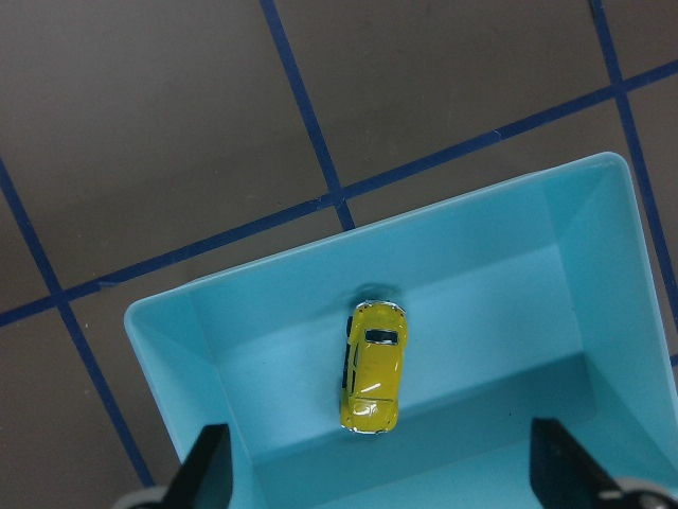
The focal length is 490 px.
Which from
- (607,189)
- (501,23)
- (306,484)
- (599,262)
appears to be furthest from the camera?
(306,484)

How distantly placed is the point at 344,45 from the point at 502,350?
280 mm

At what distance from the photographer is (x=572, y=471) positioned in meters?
0.12

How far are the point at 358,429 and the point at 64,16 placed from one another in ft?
1.29

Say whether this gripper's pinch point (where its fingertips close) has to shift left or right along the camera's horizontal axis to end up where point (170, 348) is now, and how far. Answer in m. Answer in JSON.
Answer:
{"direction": "left", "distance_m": 0.132}

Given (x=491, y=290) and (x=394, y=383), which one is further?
(x=491, y=290)

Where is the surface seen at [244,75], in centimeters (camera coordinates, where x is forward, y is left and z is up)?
(37.9, 7.8, 13.6)

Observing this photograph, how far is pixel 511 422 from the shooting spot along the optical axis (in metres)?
0.42

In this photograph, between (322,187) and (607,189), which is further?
(322,187)

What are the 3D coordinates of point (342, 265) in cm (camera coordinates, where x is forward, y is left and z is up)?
(39.9, 0.2, -1.2)

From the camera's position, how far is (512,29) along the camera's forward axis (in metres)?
0.38

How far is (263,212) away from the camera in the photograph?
39.4cm

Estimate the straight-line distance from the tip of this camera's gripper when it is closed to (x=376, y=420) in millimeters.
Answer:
246

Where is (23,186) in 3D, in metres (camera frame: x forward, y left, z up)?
(0.383, 0.253, 0.051)

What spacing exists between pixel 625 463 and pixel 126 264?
424mm

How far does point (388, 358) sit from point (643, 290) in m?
0.18

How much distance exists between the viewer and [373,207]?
396 millimetres

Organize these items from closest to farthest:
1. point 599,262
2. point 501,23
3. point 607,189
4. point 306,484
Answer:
point 607,189, point 599,262, point 501,23, point 306,484

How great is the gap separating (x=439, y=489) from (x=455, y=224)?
0.736ft

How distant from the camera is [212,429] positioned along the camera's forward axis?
0.14 m

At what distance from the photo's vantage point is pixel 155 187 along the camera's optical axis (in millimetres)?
388

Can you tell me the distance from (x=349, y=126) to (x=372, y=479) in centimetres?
30.1

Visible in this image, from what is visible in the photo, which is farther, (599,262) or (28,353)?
(28,353)

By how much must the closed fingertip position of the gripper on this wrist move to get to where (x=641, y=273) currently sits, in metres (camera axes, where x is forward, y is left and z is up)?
(0.151, -0.177, 0.046)

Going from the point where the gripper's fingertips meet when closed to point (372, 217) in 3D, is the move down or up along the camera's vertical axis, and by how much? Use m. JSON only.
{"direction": "up", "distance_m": 0.087}

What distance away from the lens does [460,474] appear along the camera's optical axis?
0.42 m

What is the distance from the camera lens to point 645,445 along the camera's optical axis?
14.48 inches
